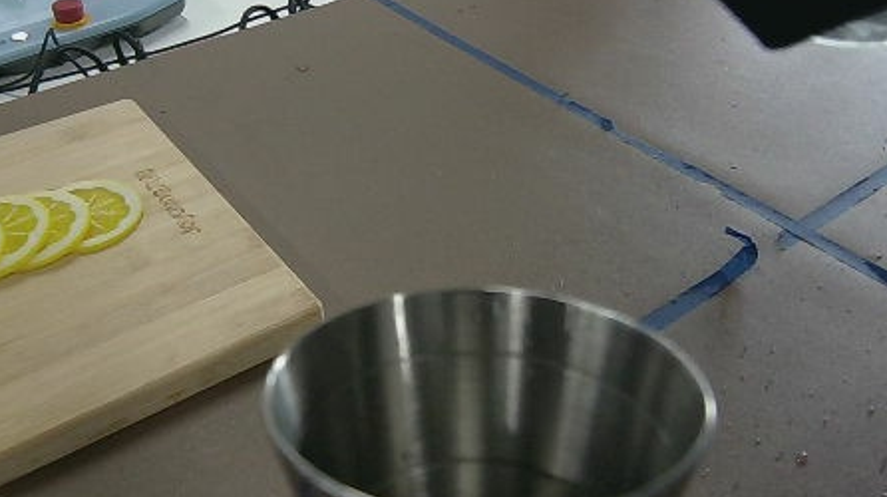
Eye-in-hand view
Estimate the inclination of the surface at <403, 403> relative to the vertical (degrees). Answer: 25
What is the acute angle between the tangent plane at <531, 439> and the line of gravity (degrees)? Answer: 27
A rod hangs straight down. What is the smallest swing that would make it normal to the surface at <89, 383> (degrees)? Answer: 1
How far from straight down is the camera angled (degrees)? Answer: 51
